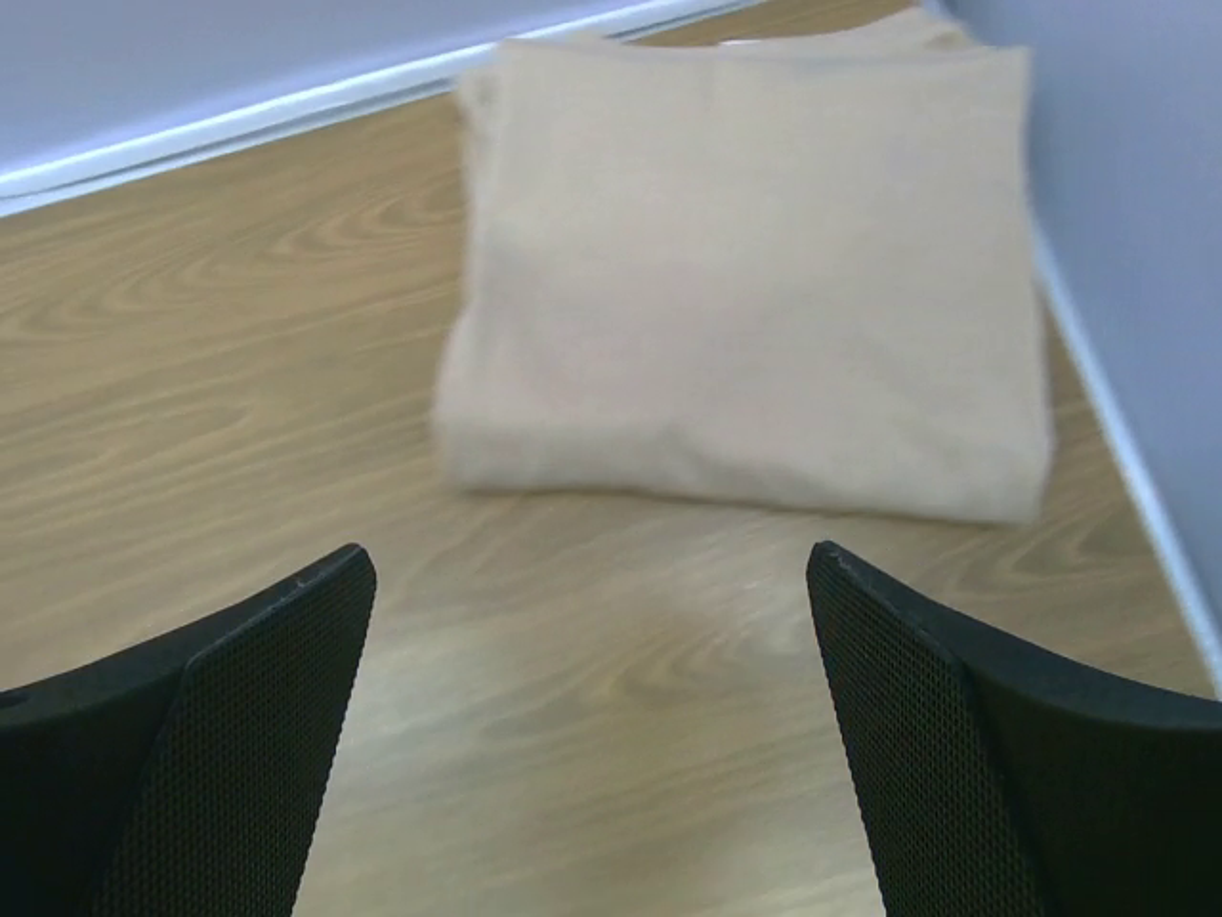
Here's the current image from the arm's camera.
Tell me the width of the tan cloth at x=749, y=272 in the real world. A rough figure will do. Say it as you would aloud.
twenty-two centimetres

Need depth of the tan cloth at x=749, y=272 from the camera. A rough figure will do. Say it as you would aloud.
thirty centimetres

